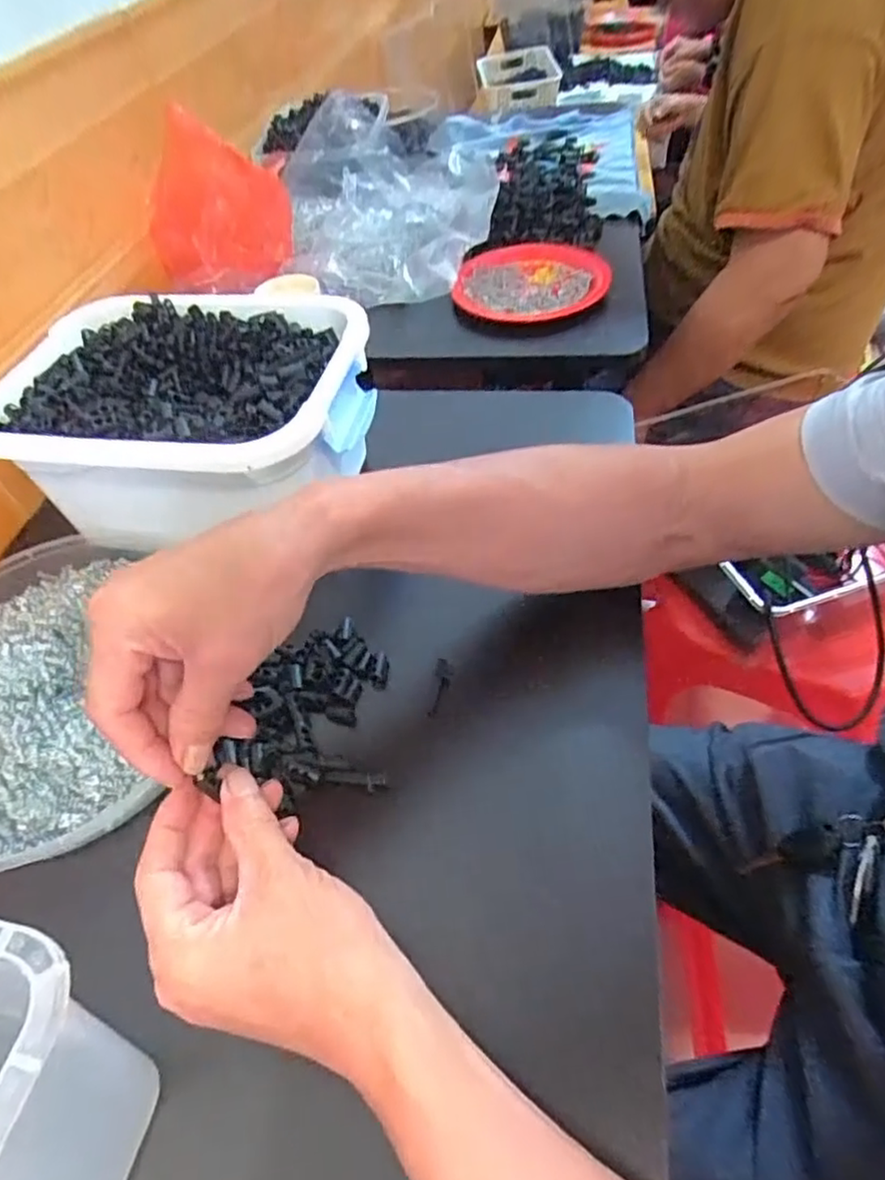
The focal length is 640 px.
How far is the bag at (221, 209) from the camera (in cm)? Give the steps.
Edge pixels: (183, 108), (183, 289)
Real span: about 18.3 cm
Apparent span = 289 - 108 = 181 px
Distance = focal length * real span / apparent span = 640 * 18.3 / 181 = 64.7 cm
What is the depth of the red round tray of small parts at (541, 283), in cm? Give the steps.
Edge pixels: (453, 283), (611, 283)
Real span: about 17.2 cm
Apparent span = 611 - 453 = 158 px
Distance = focal length * real span / apparent span = 640 * 17.2 / 158 = 69.7 cm
